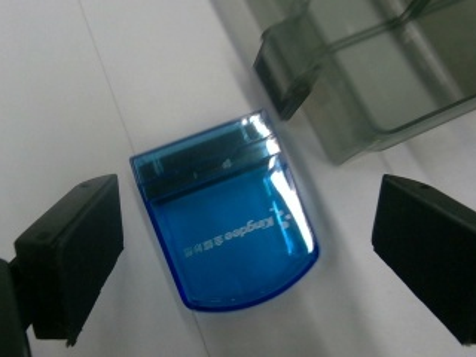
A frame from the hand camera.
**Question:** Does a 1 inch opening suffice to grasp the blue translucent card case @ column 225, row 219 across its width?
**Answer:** no

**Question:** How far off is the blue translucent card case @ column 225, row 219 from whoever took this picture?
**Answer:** ~10.6 centimeters

